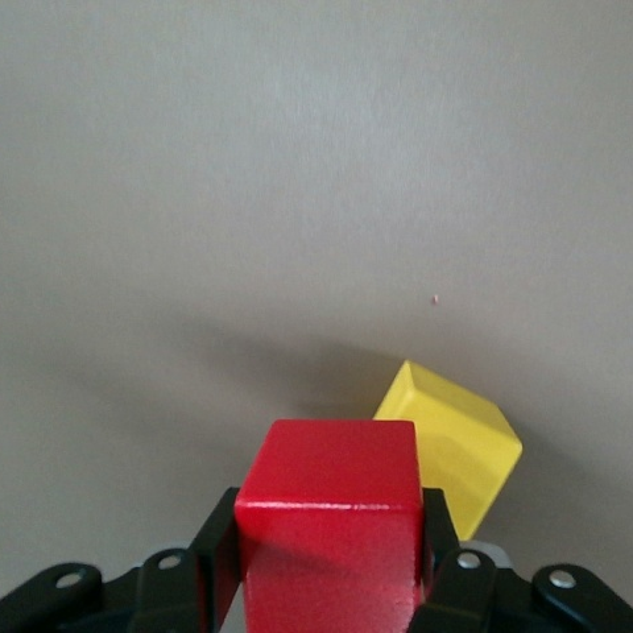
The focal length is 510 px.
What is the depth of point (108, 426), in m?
0.248
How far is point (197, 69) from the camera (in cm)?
21.9
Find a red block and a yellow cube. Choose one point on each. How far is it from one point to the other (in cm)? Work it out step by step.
Red block: pixel (330, 500), depth ≈ 13.7 cm
Yellow cube: pixel (468, 445), depth ≈ 19.0 cm
Offset across the image ≈ 4.8 cm
Depth offset = 19.0 − 13.7 = 5.3 cm
Distance = √(offset across the image² + depth offset²) = √(4.8² + 5.3²) = 7.2 cm
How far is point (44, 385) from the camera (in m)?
0.246
